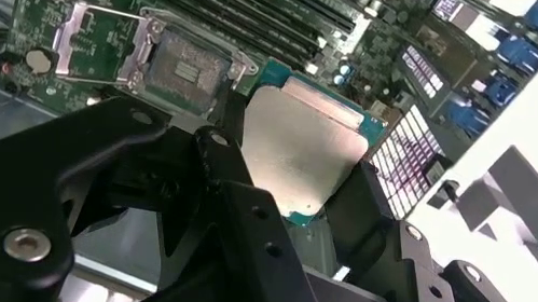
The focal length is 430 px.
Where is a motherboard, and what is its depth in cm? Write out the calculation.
Pixel: (167, 8)
Edge pixels: (14, 13), (428, 13)
Apparent size = 428 - 14 = 414 px
Real size: about 32.6 cm
Distance = focal length * real size / apparent size = 430 * 32.6 / 414 = 33.9 cm
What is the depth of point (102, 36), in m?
0.346
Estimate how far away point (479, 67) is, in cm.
23.4
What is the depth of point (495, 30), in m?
0.345
